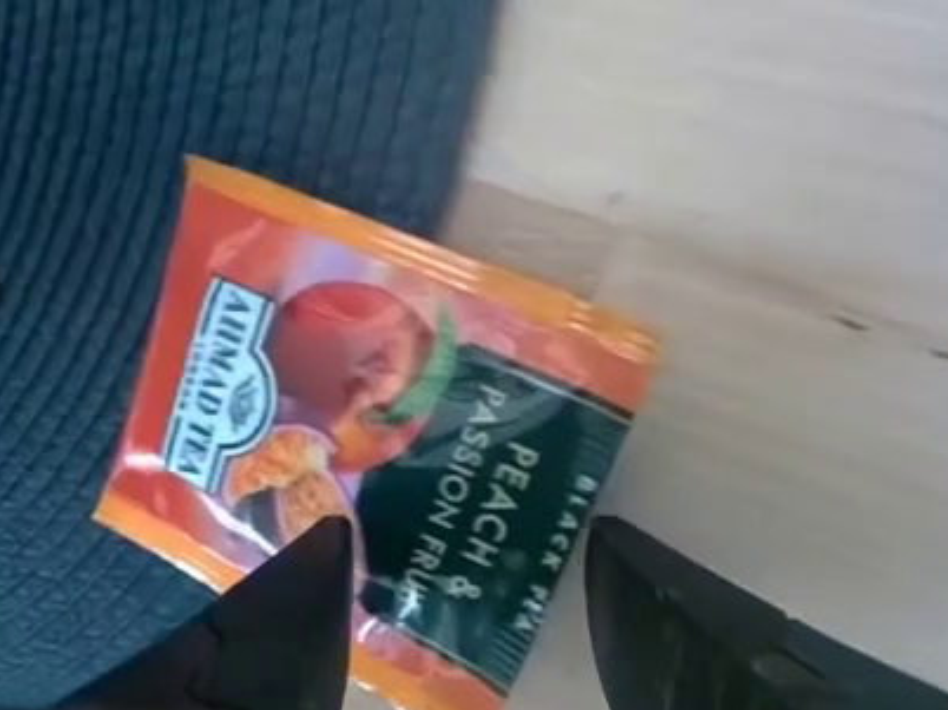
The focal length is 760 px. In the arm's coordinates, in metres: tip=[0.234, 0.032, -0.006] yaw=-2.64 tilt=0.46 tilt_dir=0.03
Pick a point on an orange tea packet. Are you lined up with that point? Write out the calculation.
Orange tea packet: at (392, 388)
Where the gripper would land: (484, 553)
Error right in the picture ≈ -0.011 m
Error up in the picture ≈ 0.024 m
Picture right, in the arm's axes = (cos(yaw), sin(yaw)) = (cos(-2.64), sin(-2.64)) = (-0.877, -0.481)
Picture up, in the arm's axes = (-sin(yaw), cos(yaw)) = (0.481, -0.877)
Move = error right × picture right + error up × picture up = -0.011 × (-0.877, -0.481) + 0.024 × (0.481, -0.877) = (0.021, -0.016) m
Target = tip + move = (0.234, 0.032) + (0.021, -0.016) = (0.255, 0.016) m
Length of the move = √(0.021² + (-0.016)²) = 0.026 m
Lined up (within 0.02 m)? 0.026 ≥ 0.02, so no
